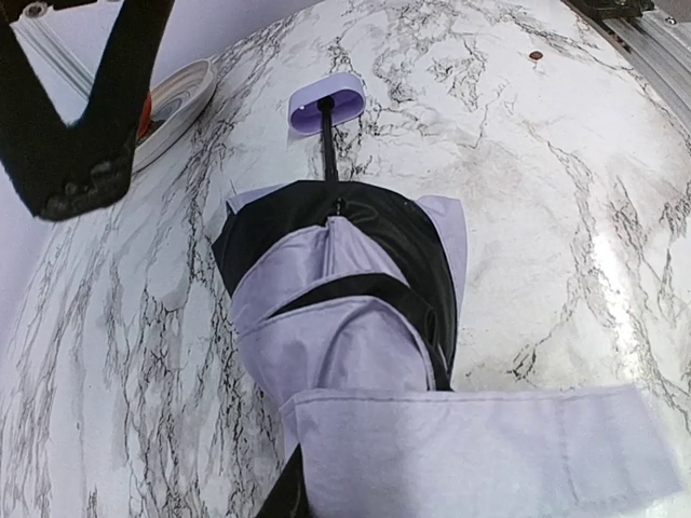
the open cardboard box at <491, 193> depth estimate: No open cardboard box visible
pixel <367, 485> z distance from camera: 2.4 inches
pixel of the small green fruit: Not in this picture
camera range to the loosely gathered folding umbrella at <334, 312>: 3.2 inches
